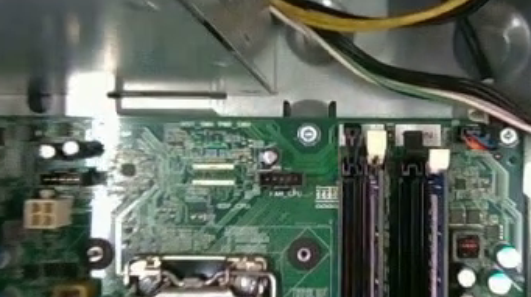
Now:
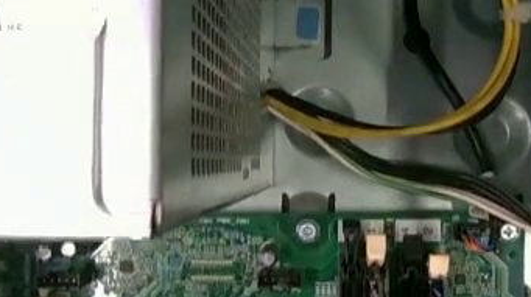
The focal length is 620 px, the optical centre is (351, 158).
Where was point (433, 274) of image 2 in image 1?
[433, 169]
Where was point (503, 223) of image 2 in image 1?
[503, 125]
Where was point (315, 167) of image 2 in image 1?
[316, 76]
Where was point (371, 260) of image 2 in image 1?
[372, 156]
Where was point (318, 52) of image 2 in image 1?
out of view
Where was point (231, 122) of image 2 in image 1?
out of view
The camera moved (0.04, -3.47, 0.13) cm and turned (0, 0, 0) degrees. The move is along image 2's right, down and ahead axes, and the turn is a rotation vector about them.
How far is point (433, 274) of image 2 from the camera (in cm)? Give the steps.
In image 1: (433, 169)
Lens distortion: small
Without the rotation = (433, 169) rotated by (0, 0, 0) degrees = (433, 169)
Disparity in y = 169 - 274 = -105 px
Pixels from centre = 169 - 158 = 11 px
Depth = (focal length · move down - pixels from centre · move ahead) / disparity = (620 · (-3.47) - 11 · 0.13) / (-105) = (-2151.4 - 1.43) / (-105) = -2152.83 / (-105) = 20.5 cm
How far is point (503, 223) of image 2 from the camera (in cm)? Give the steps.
In image 1: (503, 125)
Lens distortion: small
Without the rotation = (503, 125) rotated by (0, 0, 0) degrees = (503, 125)
Disparity in y = 125 - 223 = -98 px
Pixels from centre = 125 - 158 = -33 px
Depth = (focal length · move down - pixels from centre · move ahead) / disparity = (620 · (-3.47) - (-33) · 0.13) / (-98) = (-2151.4 - (-4.29)) / (-98) = -2147.11 / (-98) = 21.9 cm
